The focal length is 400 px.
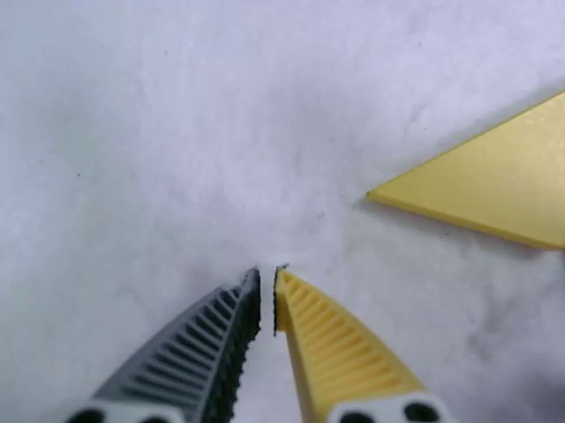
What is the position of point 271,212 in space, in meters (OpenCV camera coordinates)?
(-0.001, 0.002, 0.140)

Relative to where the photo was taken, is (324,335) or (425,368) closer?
(324,335)

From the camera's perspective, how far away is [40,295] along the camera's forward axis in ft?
0.466

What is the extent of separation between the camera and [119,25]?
0.151 meters

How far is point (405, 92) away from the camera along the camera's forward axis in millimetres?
141

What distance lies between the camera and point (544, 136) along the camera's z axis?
0.129 m

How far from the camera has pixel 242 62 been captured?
146 millimetres

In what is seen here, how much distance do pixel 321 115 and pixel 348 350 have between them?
0.265ft

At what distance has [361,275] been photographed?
5.34 inches

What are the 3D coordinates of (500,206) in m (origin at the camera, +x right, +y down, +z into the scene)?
(0.071, 0.000, 0.127)

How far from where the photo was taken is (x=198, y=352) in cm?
9.6

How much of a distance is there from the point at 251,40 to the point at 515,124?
0.309ft

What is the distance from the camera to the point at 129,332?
13.9 centimetres

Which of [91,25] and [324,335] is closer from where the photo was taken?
[324,335]

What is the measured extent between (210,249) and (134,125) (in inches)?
2.10

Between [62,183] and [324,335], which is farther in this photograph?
[62,183]

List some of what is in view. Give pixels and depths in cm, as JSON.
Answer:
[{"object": "yellow triangle", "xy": [495, 189], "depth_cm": 12.8}]

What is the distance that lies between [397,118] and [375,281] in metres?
0.057
